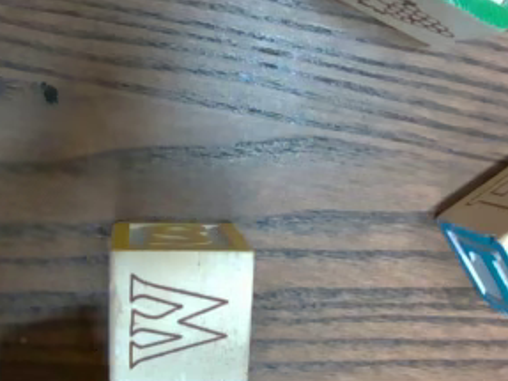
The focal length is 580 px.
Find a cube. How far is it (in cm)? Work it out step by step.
Location: (183, 264)
Opposite edges: (110, 305), (250, 305)
Size in the image = 250 - 110 = 140 px
Physical size ≈ 2.9 cm
Depth = focal length · physical size / size in the image = 580 · 2.9 / 140 = 12.0 cm
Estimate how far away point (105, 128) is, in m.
0.140
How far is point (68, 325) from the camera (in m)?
0.149
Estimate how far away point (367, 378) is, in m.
0.161
